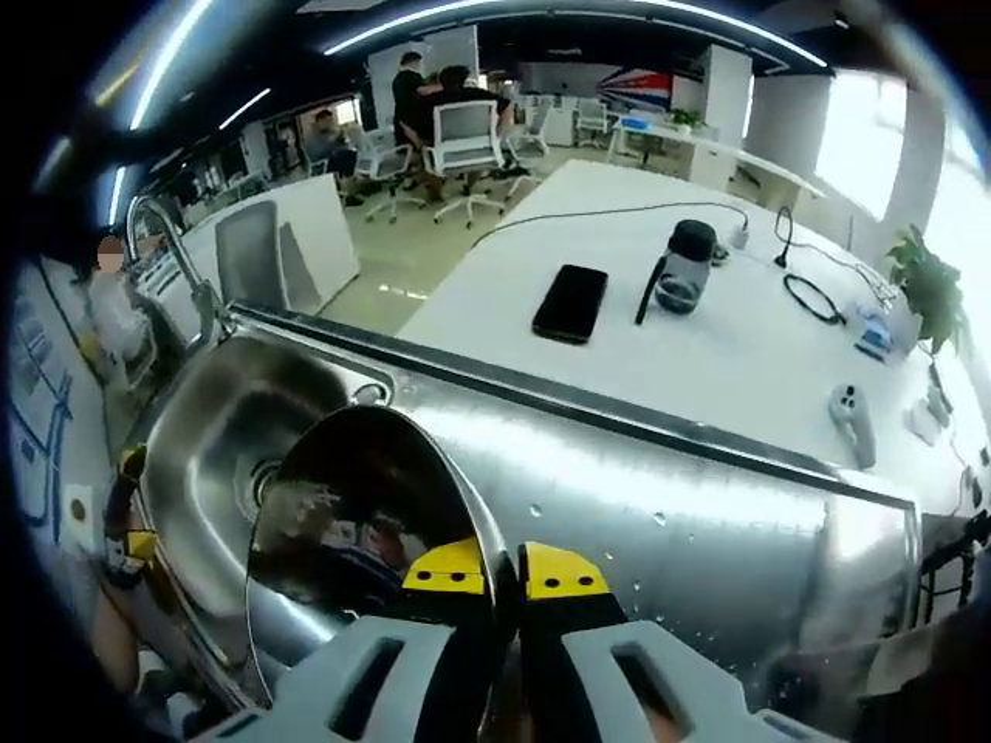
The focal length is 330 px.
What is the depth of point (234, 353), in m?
0.42
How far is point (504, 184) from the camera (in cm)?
287.1
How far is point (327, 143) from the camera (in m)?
2.51
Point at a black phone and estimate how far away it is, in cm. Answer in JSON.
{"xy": [569, 302], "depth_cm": 43.4}
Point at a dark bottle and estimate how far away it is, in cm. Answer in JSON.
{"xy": [682, 263], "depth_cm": 37.8}
